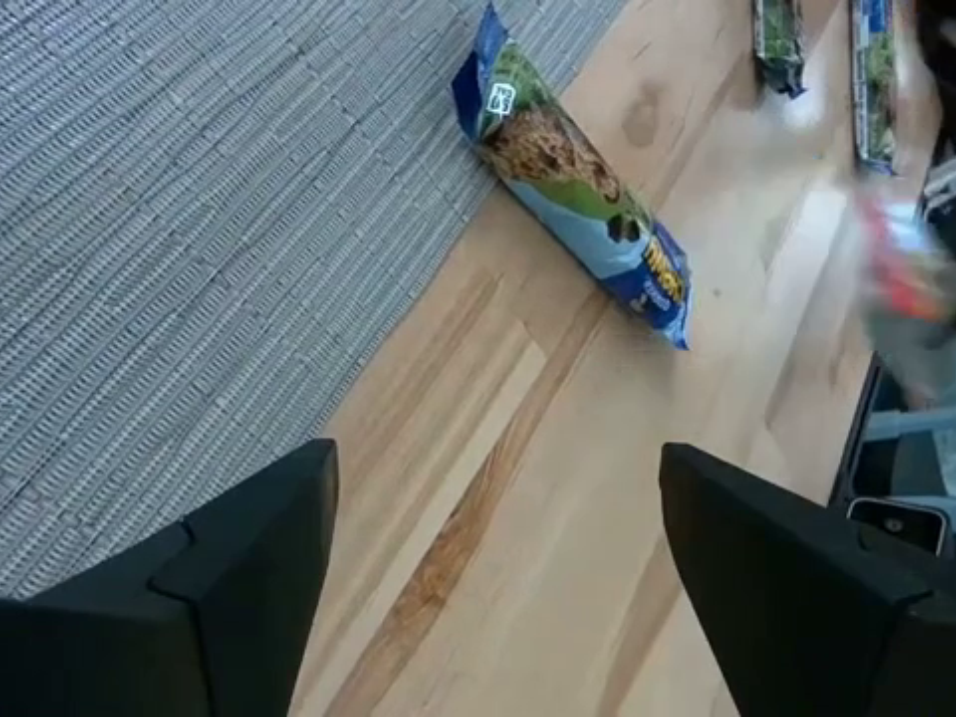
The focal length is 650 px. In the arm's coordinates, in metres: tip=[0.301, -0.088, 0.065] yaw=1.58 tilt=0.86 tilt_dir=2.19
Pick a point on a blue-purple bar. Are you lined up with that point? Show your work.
Blue-purple bar: at (574, 180)
Spot straight below the gripper: (313, 462)
Offset right in the image ~ 0.070 m
Offset up in the image ~ 0.081 m
Image right, in the arm's axes = (cos(yaw), sin(yaw)) = (cos(1.58), sin(1.58)) = (-0.009, 1.000)
Image up, in the arm's axes = (-sin(yaw), cos(yaw)) = (-1.000, -0.009)
Move = offset right * image right + offset up * image up = 0.070 * (-0.009, 1.000) + 0.081 * (-1.000, -0.009) = (-0.082, 0.069) m
Target = tip + move = (0.301, -0.088) + (-0.082, 0.069) = (0.219, -0.019) m
Distance to move = sqrt((-0.082)**2 + 0.069**2) = 0.107 m
Lined up (within 0.02 m)? 0.107 >= 0.02, so no
